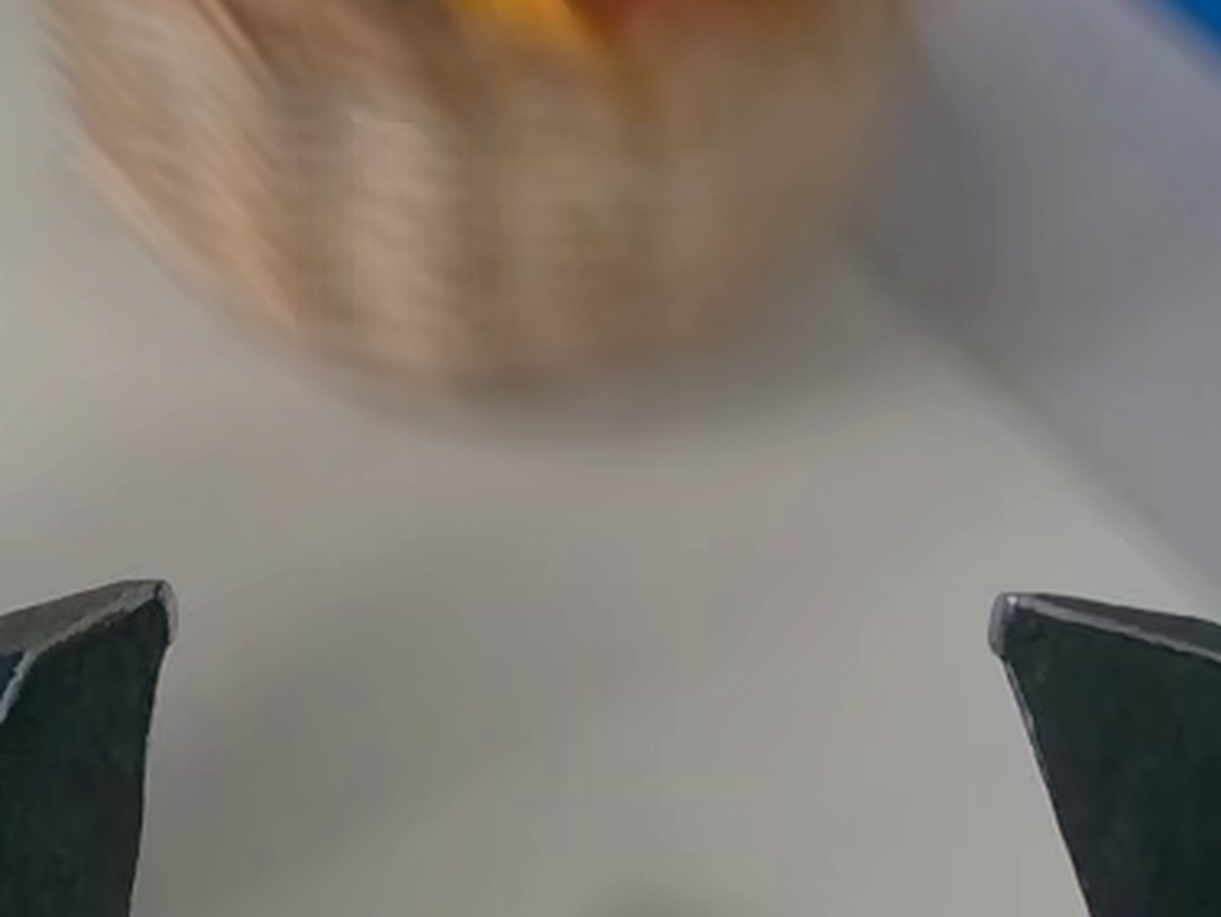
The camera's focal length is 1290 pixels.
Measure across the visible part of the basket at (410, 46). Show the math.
True size ≈ 16.8 cm
Opposite edges: (56, 46), (895, 46)
Apparent size = 895 - 56 = 839 px
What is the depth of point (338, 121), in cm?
22.0
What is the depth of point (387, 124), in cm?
21.7
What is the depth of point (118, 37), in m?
0.237
